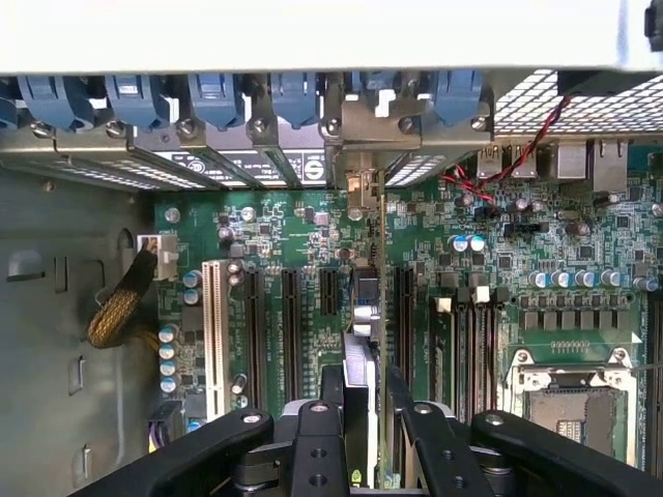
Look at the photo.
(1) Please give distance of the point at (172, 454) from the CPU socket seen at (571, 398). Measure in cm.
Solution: 22.3
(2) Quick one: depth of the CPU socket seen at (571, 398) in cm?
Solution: 22.6
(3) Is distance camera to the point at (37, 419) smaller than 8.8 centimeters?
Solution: No.
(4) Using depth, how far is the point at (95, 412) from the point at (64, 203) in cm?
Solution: 9.2
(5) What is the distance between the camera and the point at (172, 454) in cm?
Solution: 8.5
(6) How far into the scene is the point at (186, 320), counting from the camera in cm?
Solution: 22.2
